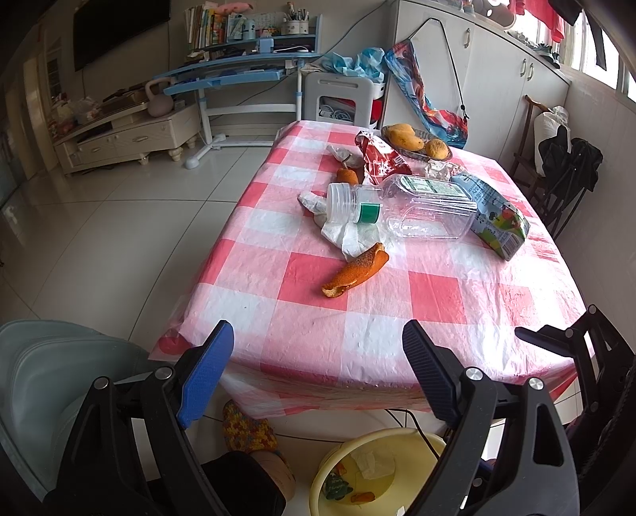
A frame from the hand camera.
I need to know if the surface at column 220, row 438 is closer than 30 cm to the camera. Yes or no? Answer: No
I want to know how far the surface at column 299, row 438 is from the surface at column 377, row 438. In centimeters, please. Answer: 27.4 cm
Please determine how far apart the surface at column 267, row 247 and the surface at column 346, row 104 are. In centimeters, please. Answer: 111.4 cm
Quick check: how far is the surface at column 220, row 438 from the surface at column 481, row 241 in centimeters? Answer: 62.6 cm
